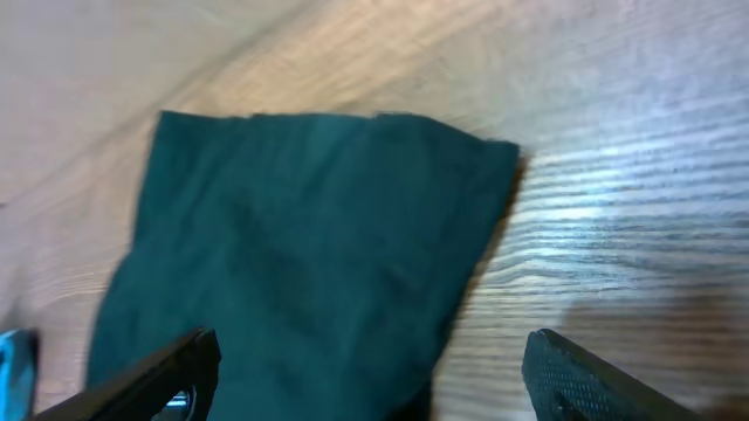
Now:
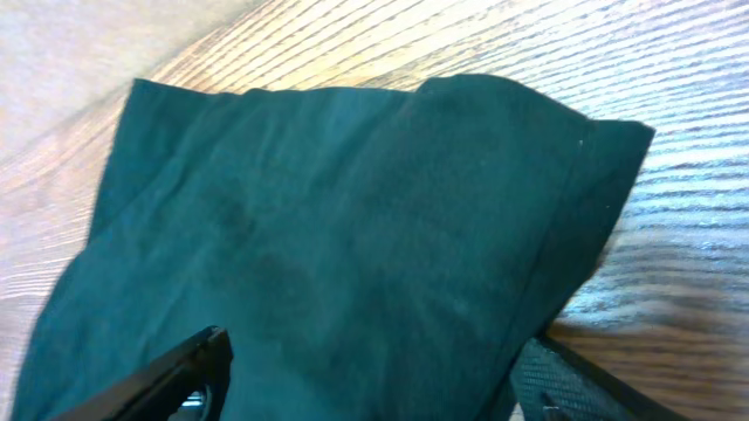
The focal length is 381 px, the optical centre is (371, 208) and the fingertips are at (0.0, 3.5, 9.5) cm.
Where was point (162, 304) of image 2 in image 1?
[195, 291]
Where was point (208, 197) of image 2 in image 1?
[224, 204]
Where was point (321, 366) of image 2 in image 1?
[317, 330]
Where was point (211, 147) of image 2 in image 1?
[224, 164]
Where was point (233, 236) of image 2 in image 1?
[245, 234]
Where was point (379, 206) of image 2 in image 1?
[349, 207]
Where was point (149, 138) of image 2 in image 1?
[172, 158]
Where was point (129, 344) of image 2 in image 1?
[171, 327]
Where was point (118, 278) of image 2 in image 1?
[158, 273]
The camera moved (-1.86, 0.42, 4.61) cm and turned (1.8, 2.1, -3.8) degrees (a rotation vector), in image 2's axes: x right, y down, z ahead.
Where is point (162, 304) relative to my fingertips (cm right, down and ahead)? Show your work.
Same point in image 1: (195, 291)
Lens distortion: small
With the camera's turn undone = (195, 291) rotated by (-1.8, -2.1, 3.8) degrees = (171, 293)
Shift in y = 293 - 304 = -11 px
Pixels from centre = 293 - 208 = 85 px
Depth = (focal length * move down - pixels from centre * move ahead) / shift = (381 * 0.42 - 85 * 4.61) / (-11) = (160.02 - 391.85) / (-11) = -231.83 / (-11) = 21.1 cm
Right of the camera: about -11.7 cm
Down from the camera: about 5.4 cm
From the fingertips = (right, down, depth) - fingertips = (-11.7, 5.4, 21.1) - (0.0, 3.5, 9.5) = (-11.7, 1.9, 11.6) cm
Would the fingertips close on that exact spot? no
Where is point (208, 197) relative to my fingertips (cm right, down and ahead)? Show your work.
Same point in image 1: (224, 204)
Lens distortion: small
With the camera's turn undone = (224, 204) rotated by (-1.8, -2.1, 3.8) degrees = (208, 206)
Shift in y = 206 - 197 = 9 px, too small to triangulate
Depth by eye: about 20.6 cm
Right of the camera = (x - centre x) * depth / focal length = (208 - 371) * 20.6 / 381 = -8.8 cm
Down from the camera = (y - centre y) * depth / focal length = (197 - 208) * 20.6 / 381 = -0.6 cm
From the fingertips = (right, down, depth) - fingertips = (-8.8, -0.6, 20.6) - (0.0, 3.5, 9.5) = (-8.8, -4.1, 11.1) cm
Would the fingertips close on that exact spot? no
